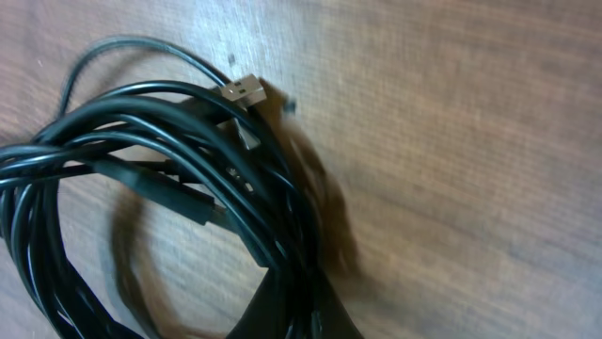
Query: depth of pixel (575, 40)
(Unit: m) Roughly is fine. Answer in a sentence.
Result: Pixel (575, 40) sits 0.08 meters from the camera.
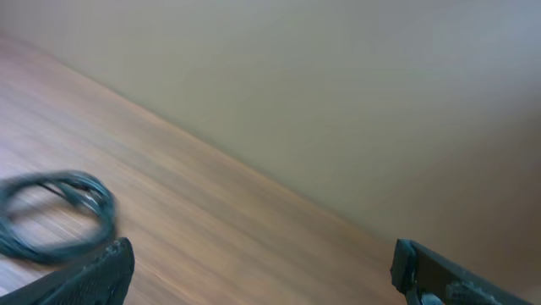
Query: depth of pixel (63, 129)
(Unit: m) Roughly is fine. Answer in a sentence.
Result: Pixel (63, 129) sits 0.47 meters from the camera.
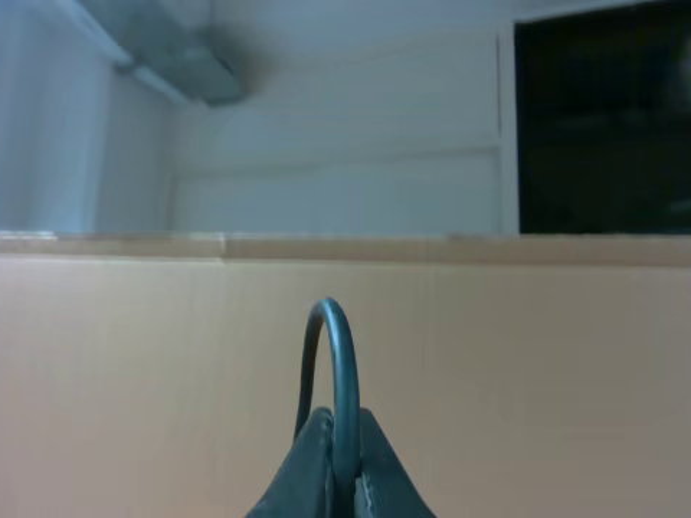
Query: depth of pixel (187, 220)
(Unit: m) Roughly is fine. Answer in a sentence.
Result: Pixel (187, 220) sits 2.06 meters from the camera.
